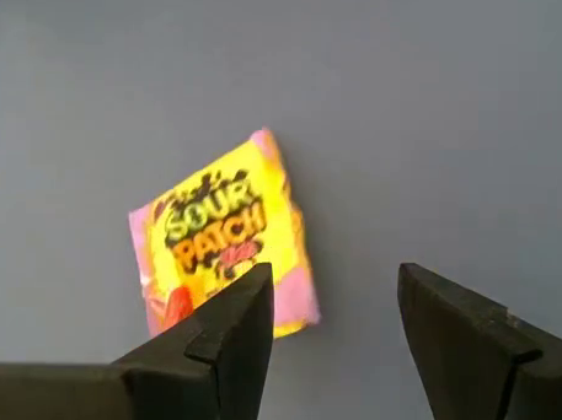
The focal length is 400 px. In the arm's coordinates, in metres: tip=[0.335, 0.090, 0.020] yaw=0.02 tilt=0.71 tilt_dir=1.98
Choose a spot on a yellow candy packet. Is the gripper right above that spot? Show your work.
Yellow candy packet: at (220, 225)
Where the gripper would land: (357, 295)
Gap right in the image: about -0.045 m
Gap up in the image: about 0.025 m
Image right, in the arm's axes = (cos(yaw), sin(yaw)) = (cos(0.02), sin(0.02)) = (1.000, 0.020)
Image up, in the arm's axes = (-sin(yaw), cos(yaw)) = (-0.020, 1.000)
Move = gap right * image right + gap up * image up = -0.045 * (1.000, 0.020) + 0.025 * (-0.020, 1.000) = (-0.045, 0.024) m
Goal = tip + move = (0.335, 0.090) + (-0.045, 0.024) = (0.290, 0.114) m
Distance to move = sqrt((-0.045)^2 + 0.024^2) = 0.051 m
Lined up (within 0.02 m)? 0.051 >= 0.02, so no
